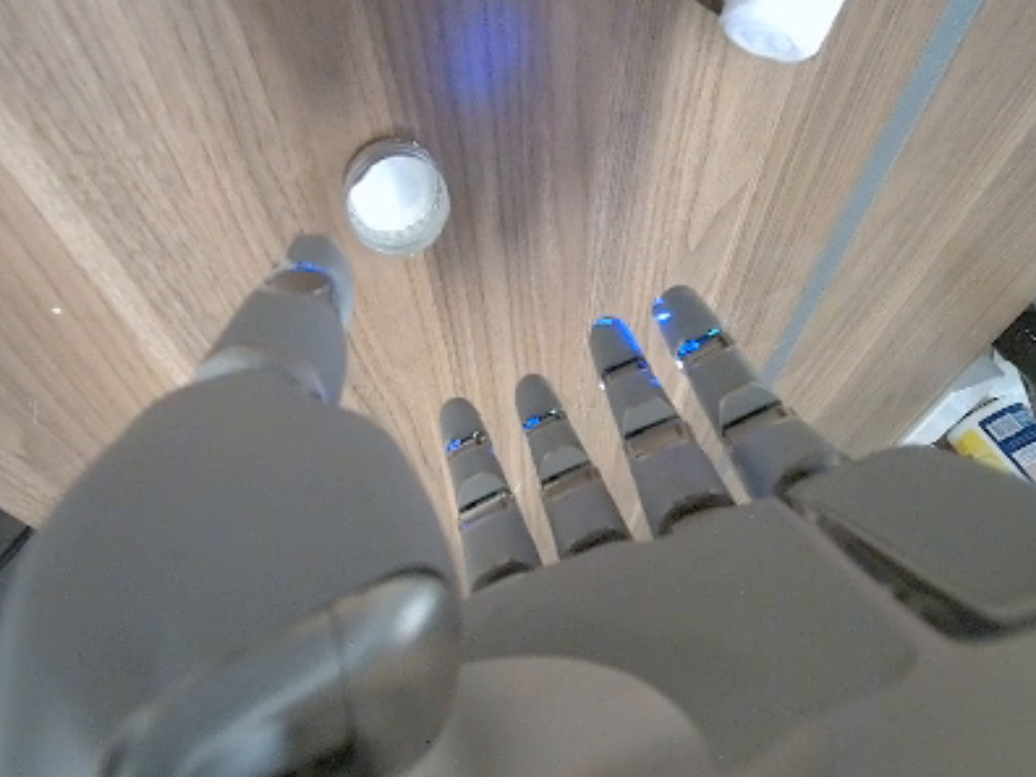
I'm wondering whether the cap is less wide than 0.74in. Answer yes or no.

no

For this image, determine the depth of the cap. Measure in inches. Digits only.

8.0

